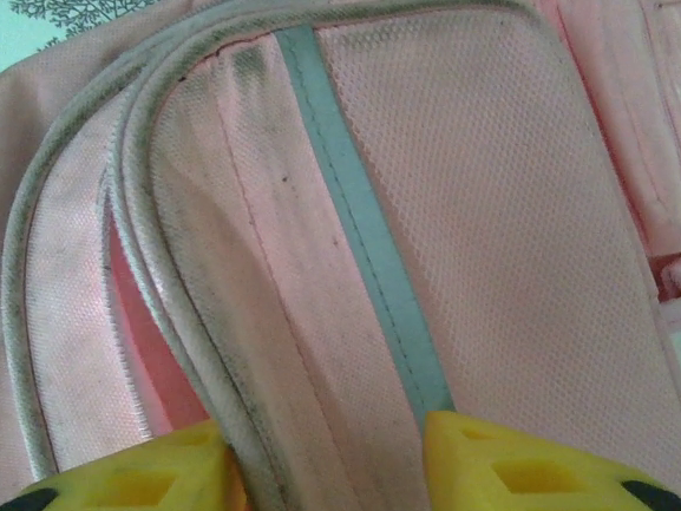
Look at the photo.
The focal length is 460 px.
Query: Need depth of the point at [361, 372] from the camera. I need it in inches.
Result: The point at [361, 372] has a depth from the camera of 3.7 in.
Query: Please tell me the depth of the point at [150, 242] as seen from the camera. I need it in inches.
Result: From the lens, the point at [150, 242] is about 3.0 in away.
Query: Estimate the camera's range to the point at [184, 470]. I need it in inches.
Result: Looking through the camera, the point at [184, 470] is about 2.7 in away.
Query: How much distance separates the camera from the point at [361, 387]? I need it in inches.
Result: Relative to the camera, the point at [361, 387] sits at a depth of 3.7 in.
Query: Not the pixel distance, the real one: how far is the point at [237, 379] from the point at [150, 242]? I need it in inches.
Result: The distance from the point at [237, 379] to the point at [150, 242] is 1.1 in.
